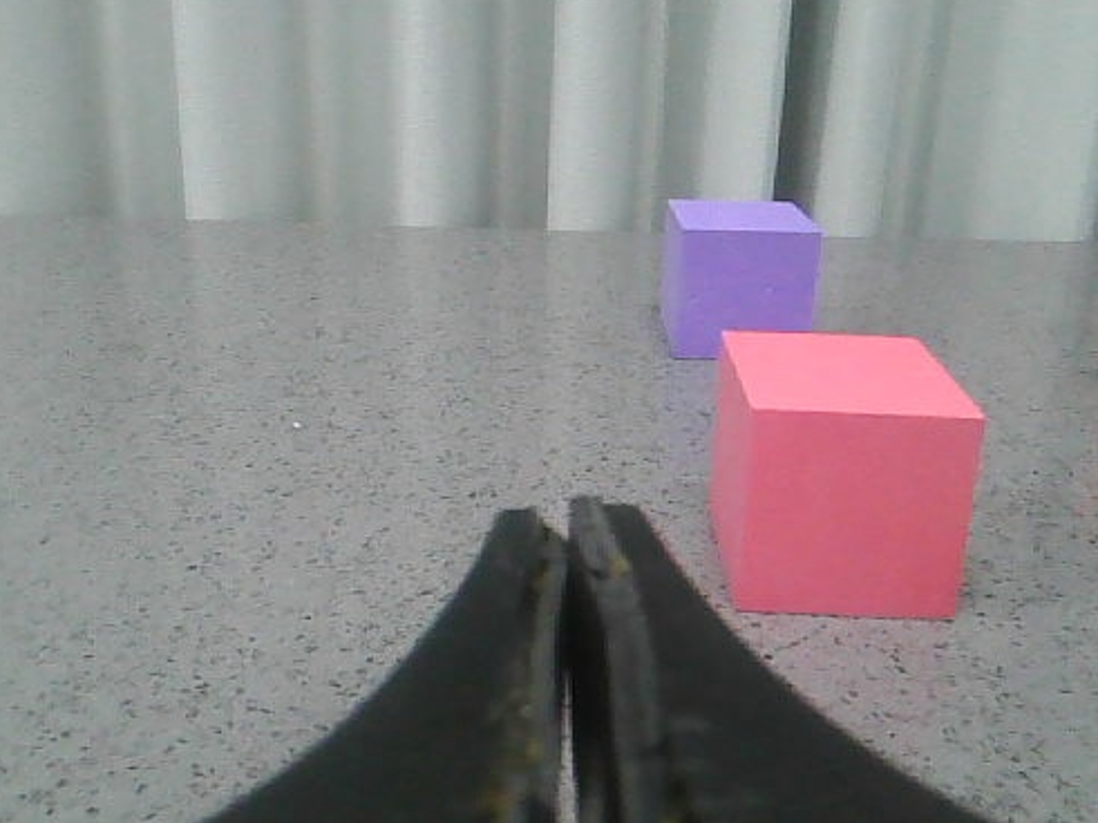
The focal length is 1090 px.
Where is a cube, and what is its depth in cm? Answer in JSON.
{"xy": [846, 434], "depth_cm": 28.3}
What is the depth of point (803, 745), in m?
0.073
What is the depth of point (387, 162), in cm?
70.3
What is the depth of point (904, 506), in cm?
28.9
